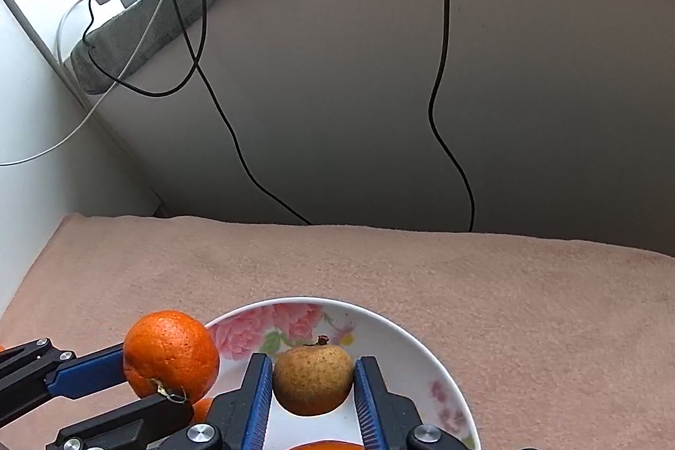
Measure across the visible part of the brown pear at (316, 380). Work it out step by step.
Physical size ≈ 2.6 cm
Endpoints: (302, 345), (329, 412)
Size in pixels = √((329 − 302)² + (412 − 345)²) = 72 px
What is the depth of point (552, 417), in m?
0.128
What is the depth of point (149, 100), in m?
0.369
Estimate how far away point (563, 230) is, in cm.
30.9
